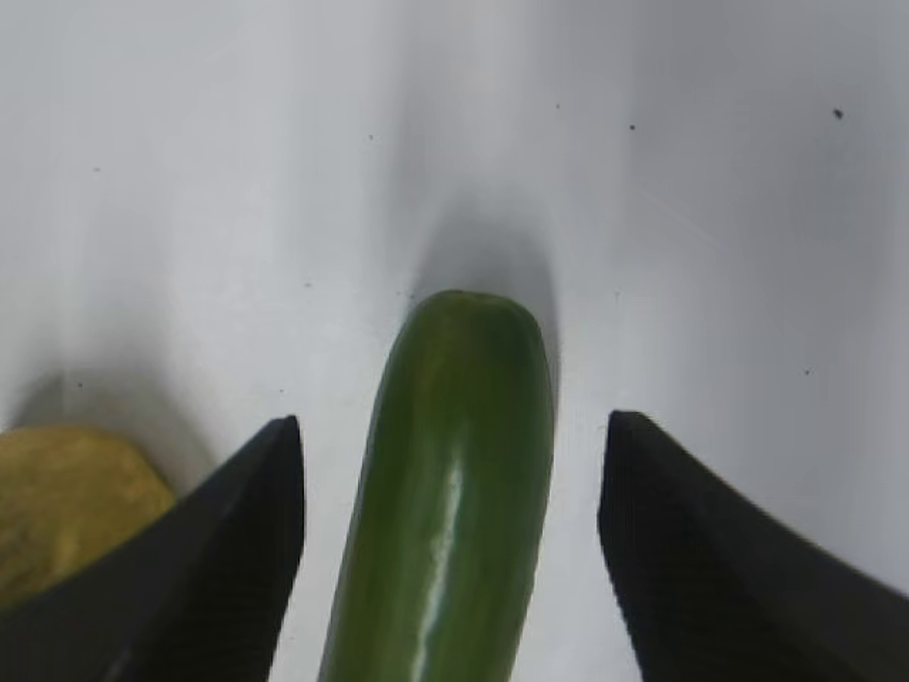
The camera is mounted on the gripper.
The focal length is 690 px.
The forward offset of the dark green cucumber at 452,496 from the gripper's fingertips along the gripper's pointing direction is 22 mm.
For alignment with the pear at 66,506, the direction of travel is left.
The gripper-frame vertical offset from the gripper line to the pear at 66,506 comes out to 32 mm down.
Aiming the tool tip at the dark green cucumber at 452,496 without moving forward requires 1 mm right and 25 mm down.
